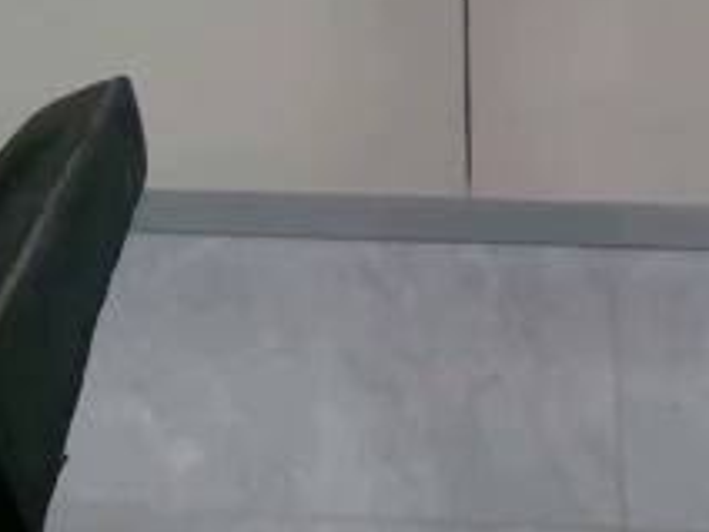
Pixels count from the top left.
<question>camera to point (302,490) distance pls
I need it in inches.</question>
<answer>34.9 inches</answer>
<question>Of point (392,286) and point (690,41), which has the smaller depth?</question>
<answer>point (690,41)</answer>
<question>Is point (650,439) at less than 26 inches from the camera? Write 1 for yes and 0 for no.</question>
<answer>0</answer>
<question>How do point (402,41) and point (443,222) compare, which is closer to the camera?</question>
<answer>point (402,41)</answer>
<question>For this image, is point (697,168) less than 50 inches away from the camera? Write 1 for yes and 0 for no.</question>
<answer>1</answer>
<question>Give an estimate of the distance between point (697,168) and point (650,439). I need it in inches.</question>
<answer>8.8 inches</answer>
